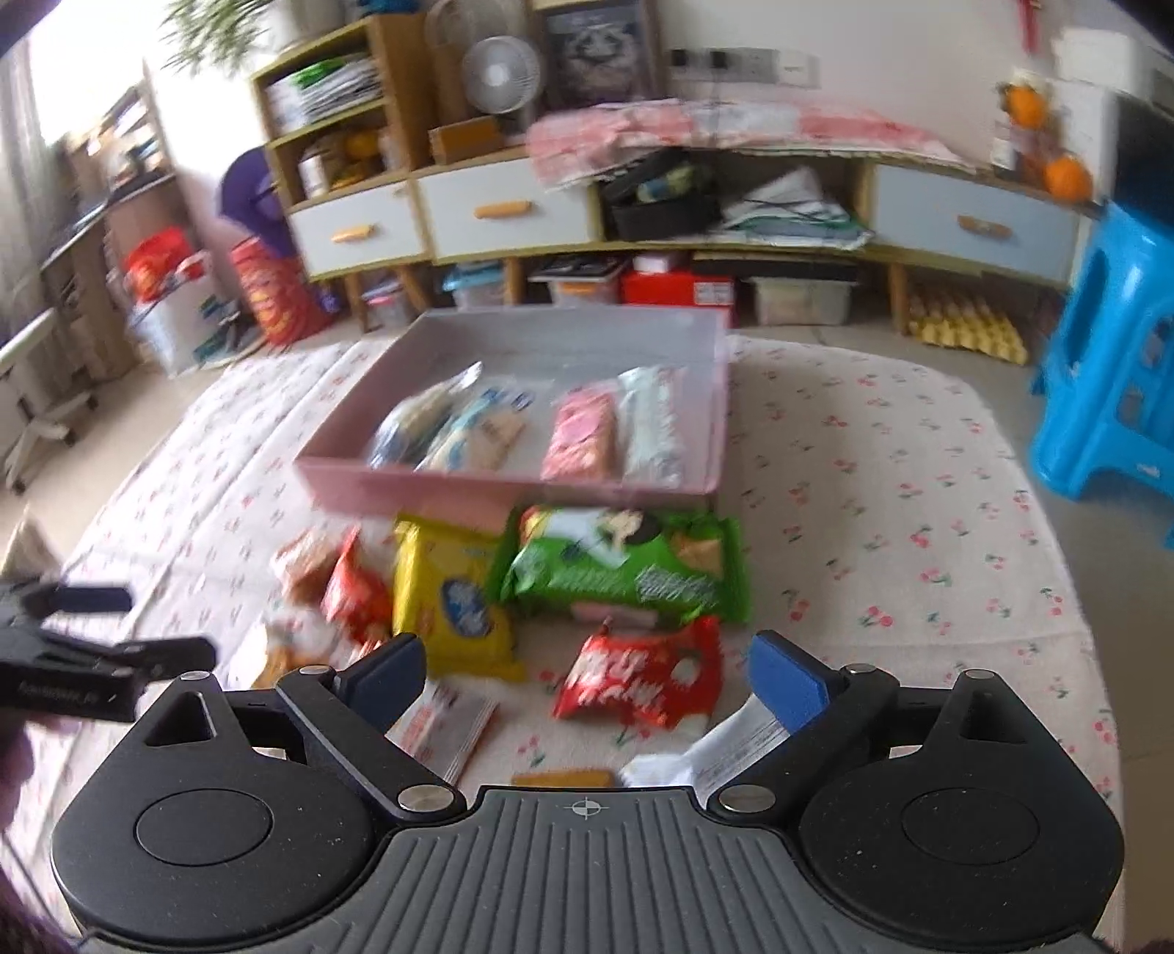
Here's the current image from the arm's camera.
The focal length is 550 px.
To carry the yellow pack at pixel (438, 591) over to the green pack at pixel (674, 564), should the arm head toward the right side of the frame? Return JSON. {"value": "yes"}
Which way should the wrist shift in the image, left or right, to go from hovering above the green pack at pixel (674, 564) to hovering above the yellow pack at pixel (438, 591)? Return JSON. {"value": "left"}
